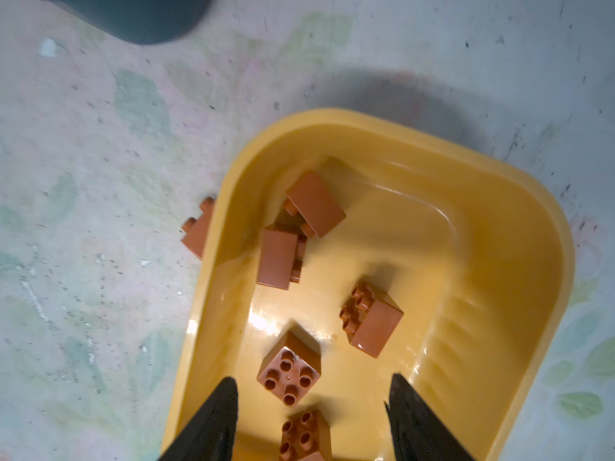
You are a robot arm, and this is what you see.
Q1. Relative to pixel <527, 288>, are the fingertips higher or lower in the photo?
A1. Lower.

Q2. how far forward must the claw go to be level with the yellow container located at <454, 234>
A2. 9.7 centimetres.

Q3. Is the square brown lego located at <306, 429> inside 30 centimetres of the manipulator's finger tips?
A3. yes

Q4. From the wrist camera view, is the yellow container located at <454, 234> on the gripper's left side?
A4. no

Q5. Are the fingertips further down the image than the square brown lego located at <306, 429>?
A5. No.

